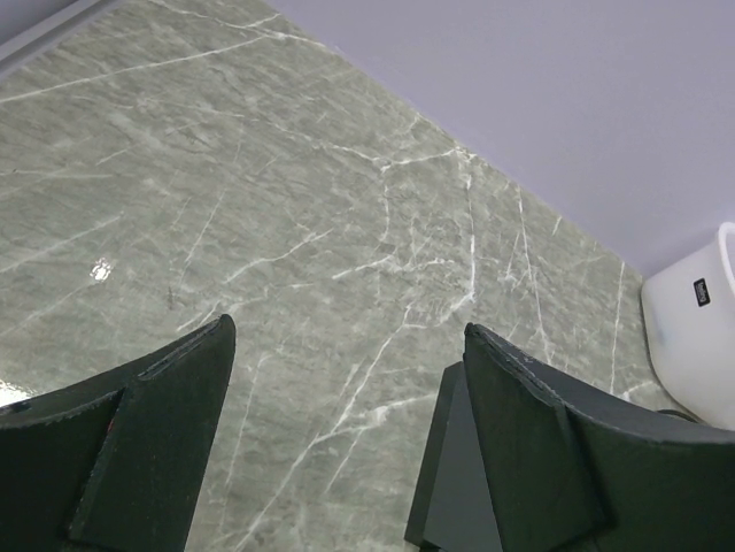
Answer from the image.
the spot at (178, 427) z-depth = 10.7 centimetres
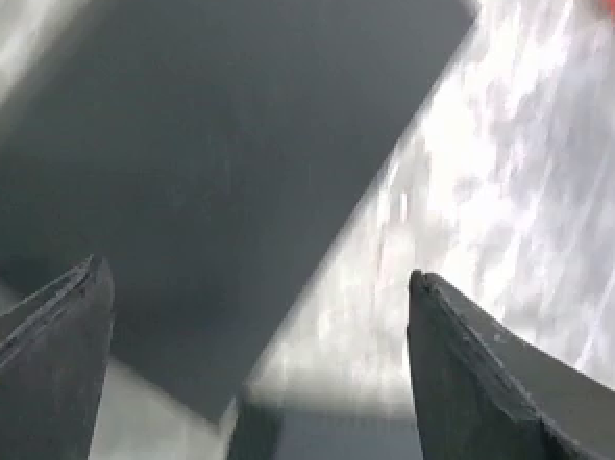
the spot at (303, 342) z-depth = 27.4 centimetres
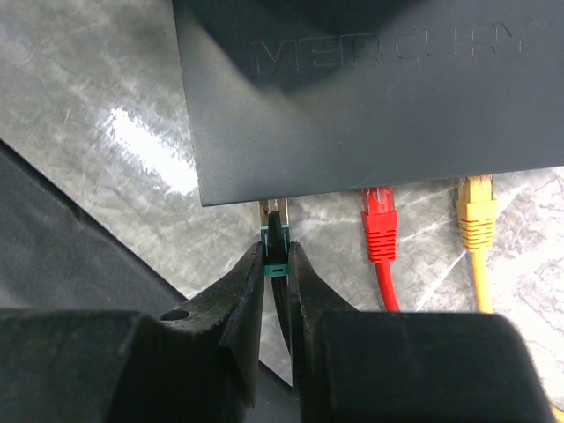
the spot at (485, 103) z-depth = 12.8 centimetres
